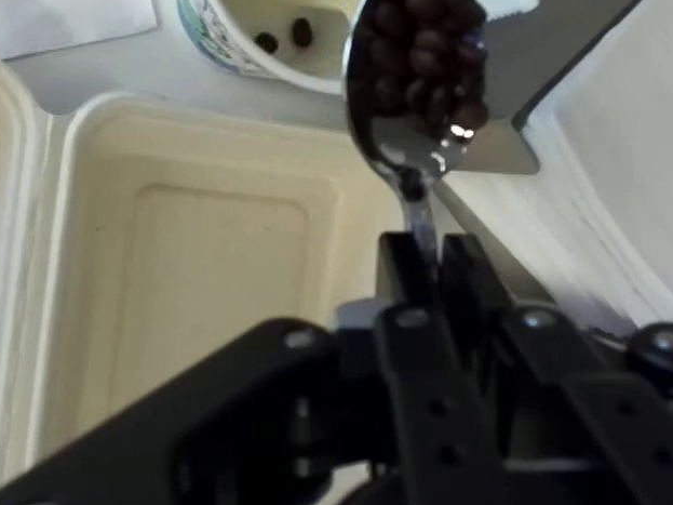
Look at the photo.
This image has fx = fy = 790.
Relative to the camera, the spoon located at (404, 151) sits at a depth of 17.4cm.
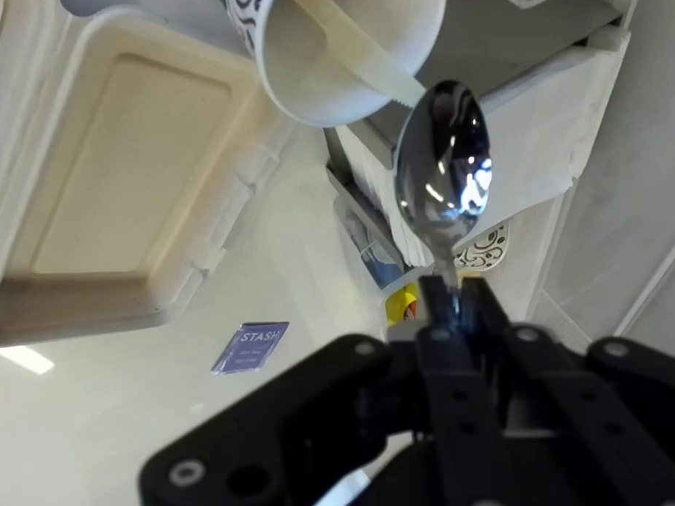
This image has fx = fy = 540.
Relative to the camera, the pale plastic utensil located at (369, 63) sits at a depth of 24.9cm.
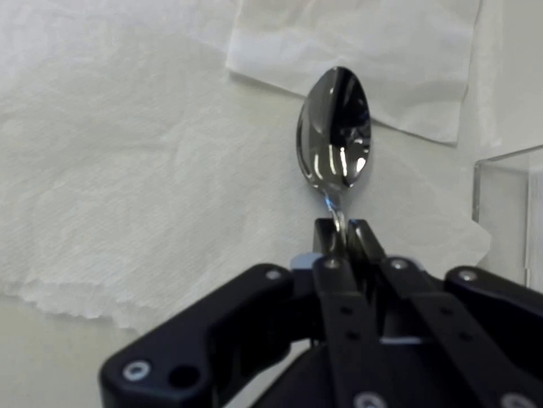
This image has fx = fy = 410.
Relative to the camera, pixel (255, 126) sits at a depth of 18.8cm.
